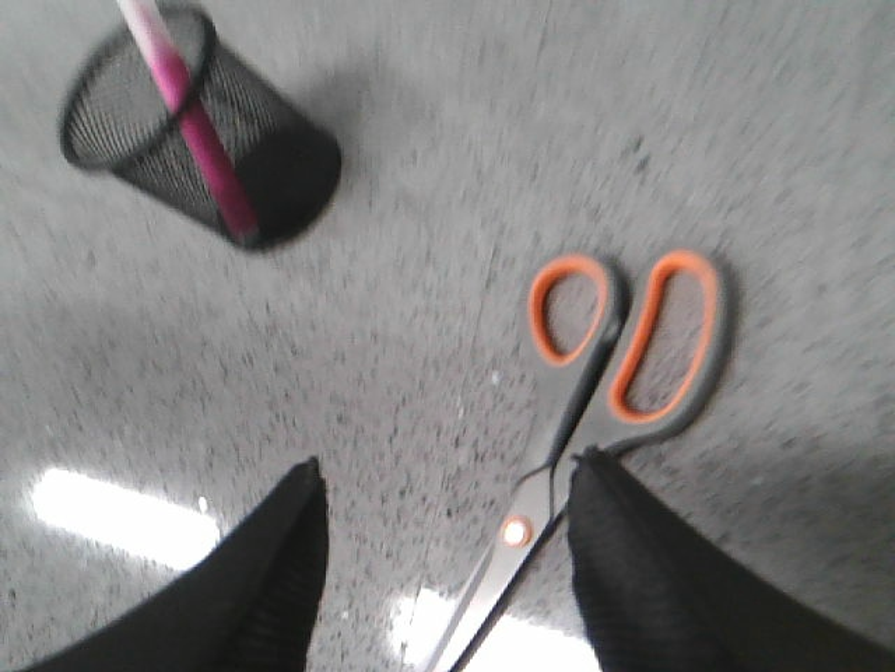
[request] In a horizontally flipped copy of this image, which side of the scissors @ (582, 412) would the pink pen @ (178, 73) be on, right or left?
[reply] right
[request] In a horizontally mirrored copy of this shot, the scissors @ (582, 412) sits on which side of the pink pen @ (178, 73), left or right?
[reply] left
